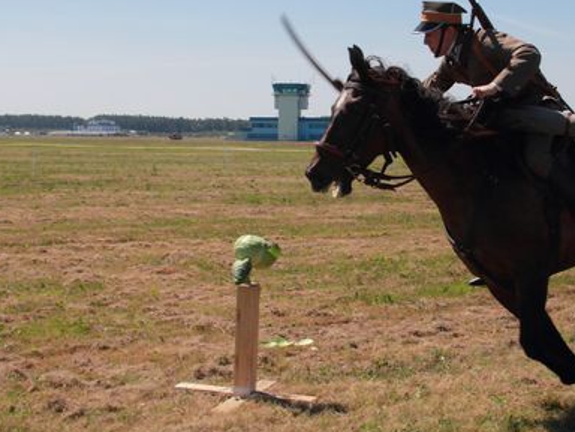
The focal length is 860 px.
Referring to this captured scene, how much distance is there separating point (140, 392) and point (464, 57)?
419 centimetres

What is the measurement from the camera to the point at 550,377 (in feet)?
25.6

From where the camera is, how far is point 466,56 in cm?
683

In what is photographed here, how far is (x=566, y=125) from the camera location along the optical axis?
6588mm

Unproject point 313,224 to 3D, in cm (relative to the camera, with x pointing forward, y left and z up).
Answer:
(2045, -63, -19)

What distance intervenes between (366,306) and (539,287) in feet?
17.8

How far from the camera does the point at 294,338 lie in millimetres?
10056

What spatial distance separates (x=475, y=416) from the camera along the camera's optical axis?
22.3 feet

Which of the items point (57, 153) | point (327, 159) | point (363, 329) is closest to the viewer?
point (327, 159)

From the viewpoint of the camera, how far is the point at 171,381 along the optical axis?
843 centimetres

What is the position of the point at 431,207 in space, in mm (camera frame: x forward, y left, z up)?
(24377, -4133, 233)

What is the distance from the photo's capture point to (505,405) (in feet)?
23.0

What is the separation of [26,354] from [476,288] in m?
6.44

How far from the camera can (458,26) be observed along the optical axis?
6679mm

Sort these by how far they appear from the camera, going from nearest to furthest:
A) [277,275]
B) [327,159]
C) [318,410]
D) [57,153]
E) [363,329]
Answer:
[327,159], [318,410], [363,329], [277,275], [57,153]

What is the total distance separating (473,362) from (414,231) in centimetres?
1069

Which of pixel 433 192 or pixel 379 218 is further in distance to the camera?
pixel 379 218

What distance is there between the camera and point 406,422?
268 inches

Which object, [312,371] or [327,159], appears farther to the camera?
[312,371]

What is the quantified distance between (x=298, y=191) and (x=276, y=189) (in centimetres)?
92

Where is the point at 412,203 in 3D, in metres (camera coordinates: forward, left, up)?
(25.90, -3.80, 0.38)

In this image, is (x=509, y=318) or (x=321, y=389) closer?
(x=321, y=389)

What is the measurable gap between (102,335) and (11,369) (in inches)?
61.7
